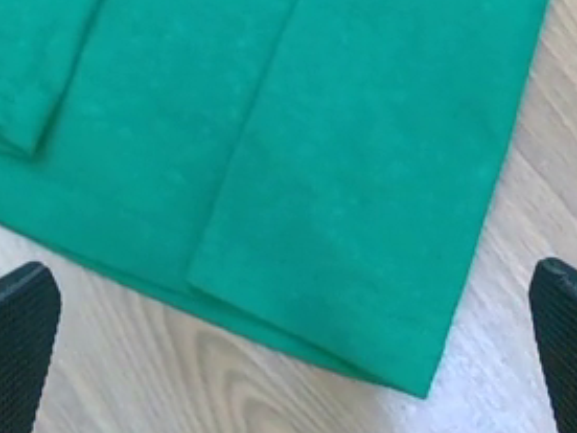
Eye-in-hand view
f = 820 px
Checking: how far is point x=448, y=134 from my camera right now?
The depth is 27.7 centimetres.
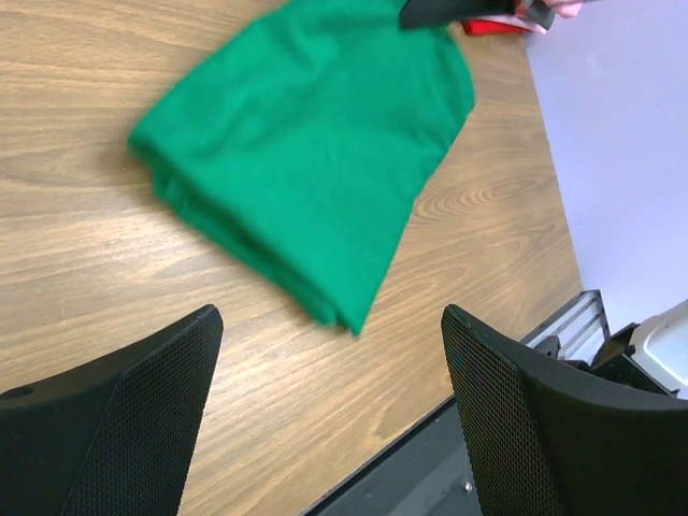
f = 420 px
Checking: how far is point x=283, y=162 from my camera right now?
The depth is 28.5 centimetres.
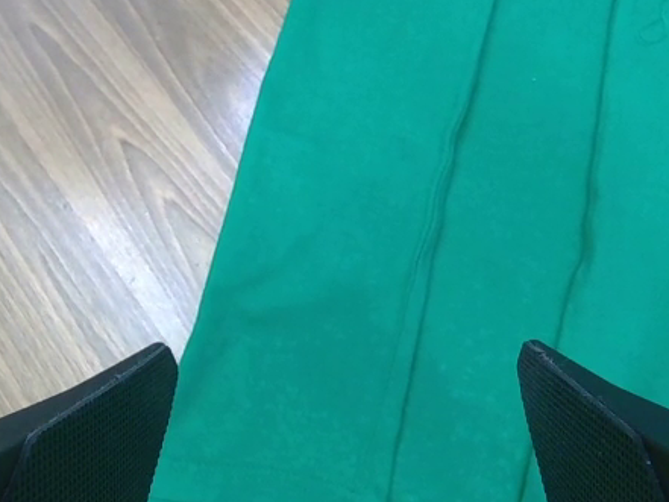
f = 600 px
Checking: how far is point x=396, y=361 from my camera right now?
The depth is 29.4 centimetres.
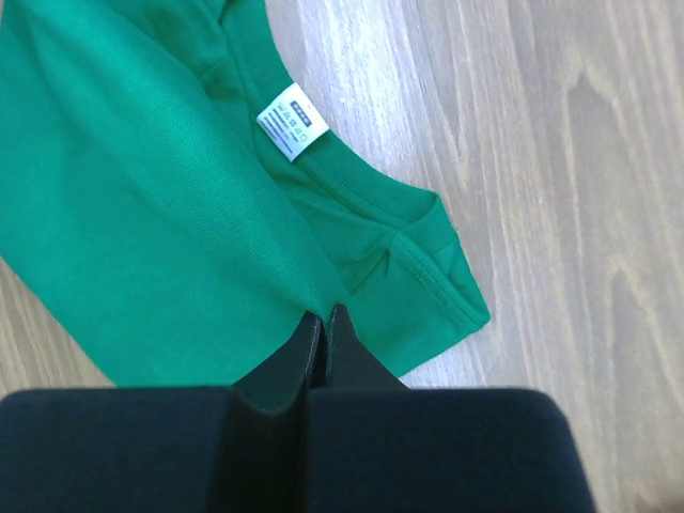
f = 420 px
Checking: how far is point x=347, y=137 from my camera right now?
The depth is 23.3 centimetres.
